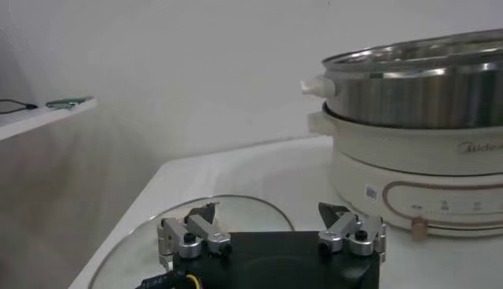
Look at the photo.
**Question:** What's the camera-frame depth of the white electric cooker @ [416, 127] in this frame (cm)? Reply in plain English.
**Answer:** It's about 27.3 cm away.

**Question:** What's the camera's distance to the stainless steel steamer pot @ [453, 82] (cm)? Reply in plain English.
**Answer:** Roughly 24.3 cm from the viewpoint.

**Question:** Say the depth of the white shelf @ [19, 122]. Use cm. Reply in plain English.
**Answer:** Roughly 40.8 cm.

